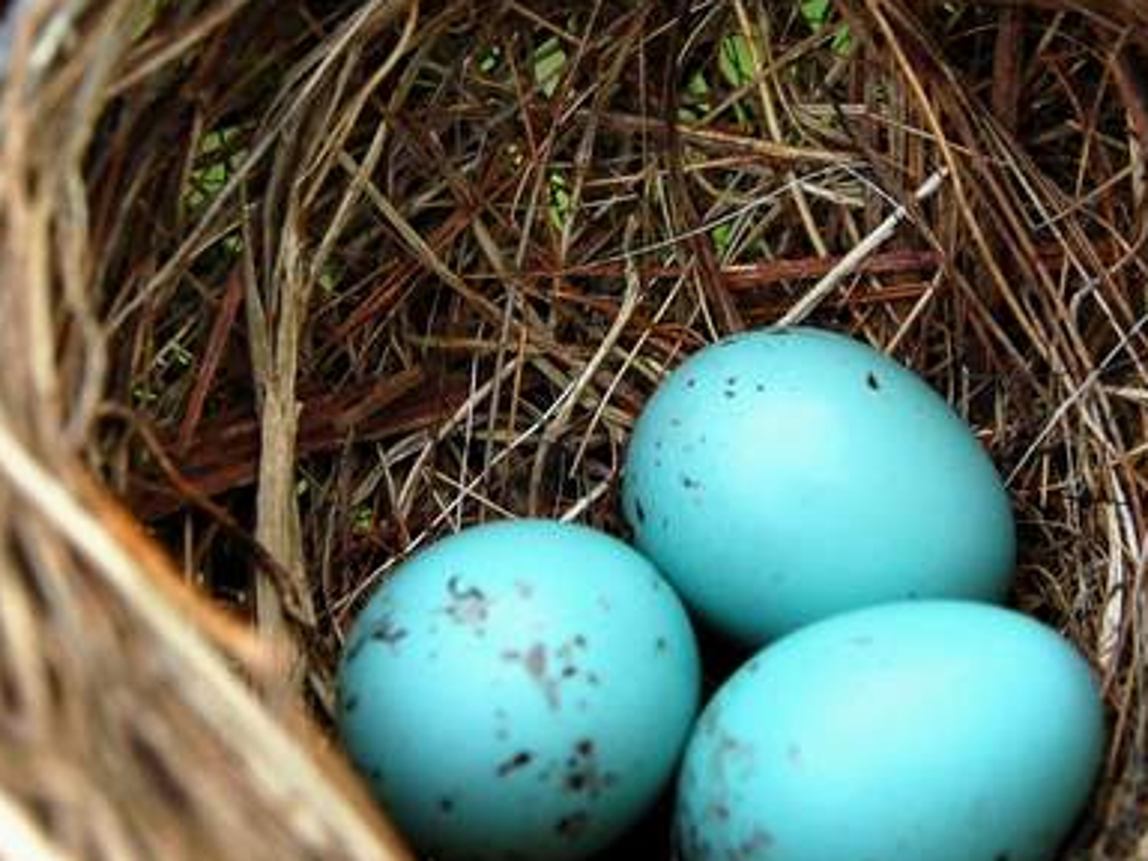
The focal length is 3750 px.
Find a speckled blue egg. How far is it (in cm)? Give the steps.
Position in the image: (889, 772)
Endpoints: (677, 838), (1098, 704)
Span in the image = √((1098 - 677)² + (838 - 704)²) = 442 px
Real span ≈ 2.6 cm
Depth = focal length · real span / span in the image = 3750 · 2.6 / 442 = 22.1 cm
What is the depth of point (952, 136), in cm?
25.1
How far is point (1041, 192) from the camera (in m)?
0.248
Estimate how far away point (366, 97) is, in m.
0.243
